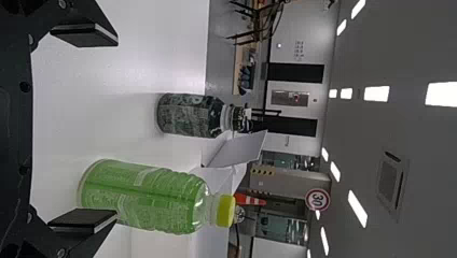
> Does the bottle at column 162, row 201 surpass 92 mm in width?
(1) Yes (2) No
2
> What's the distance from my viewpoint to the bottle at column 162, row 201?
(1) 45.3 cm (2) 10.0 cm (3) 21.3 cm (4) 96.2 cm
3
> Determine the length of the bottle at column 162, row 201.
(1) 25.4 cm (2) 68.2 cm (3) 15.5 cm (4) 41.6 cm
3
